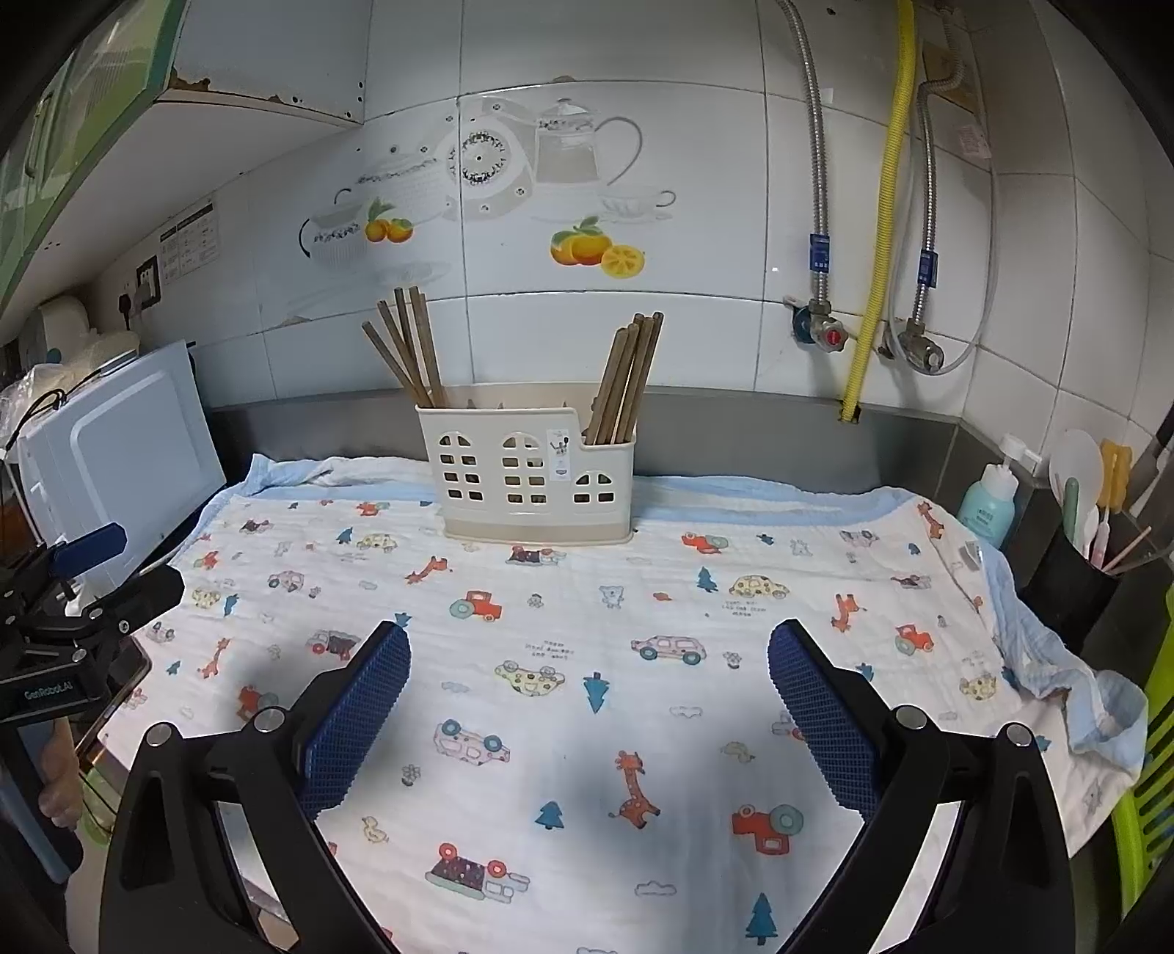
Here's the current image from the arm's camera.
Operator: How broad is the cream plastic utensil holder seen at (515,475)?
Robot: 7.4 in
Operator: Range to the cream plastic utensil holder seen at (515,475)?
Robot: The cream plastic utensil holder seen at (515,475) sits about 15.8 in away.
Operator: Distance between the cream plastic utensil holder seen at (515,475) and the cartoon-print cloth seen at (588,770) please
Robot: I get 10.0 in.
